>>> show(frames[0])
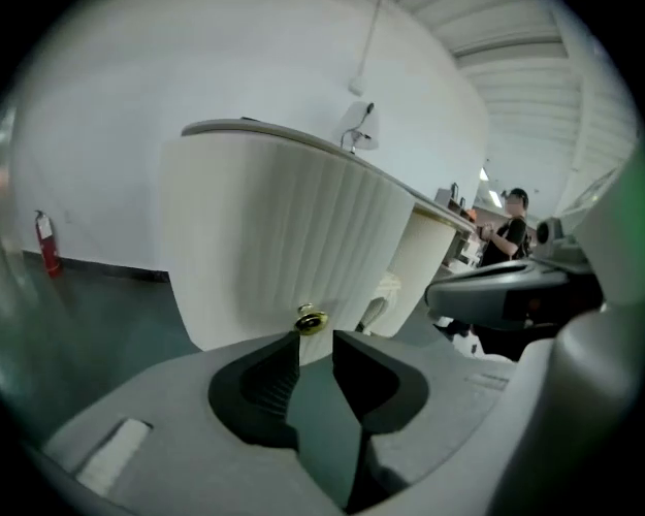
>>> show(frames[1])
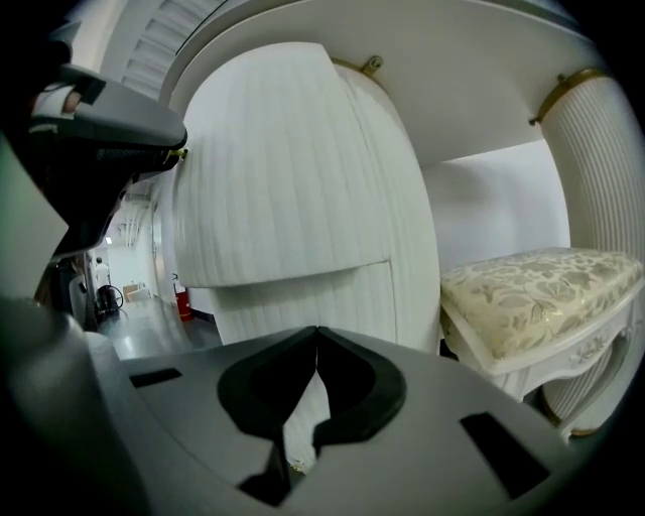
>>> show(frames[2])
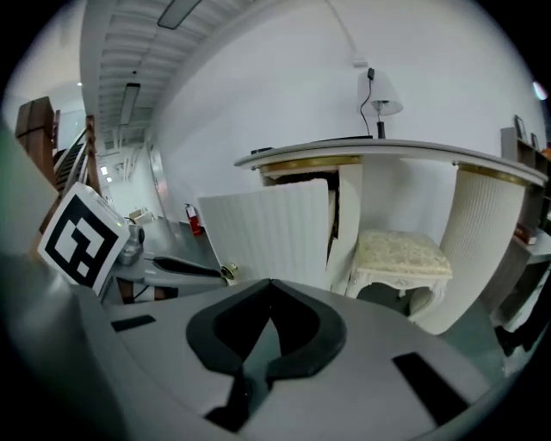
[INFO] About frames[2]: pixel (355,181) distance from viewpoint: 35.1 cm
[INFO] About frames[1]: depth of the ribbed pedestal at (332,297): 10.2 cm
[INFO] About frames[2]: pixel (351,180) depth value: 34.0 cm
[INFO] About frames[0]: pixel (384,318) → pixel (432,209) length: 59.2 cm
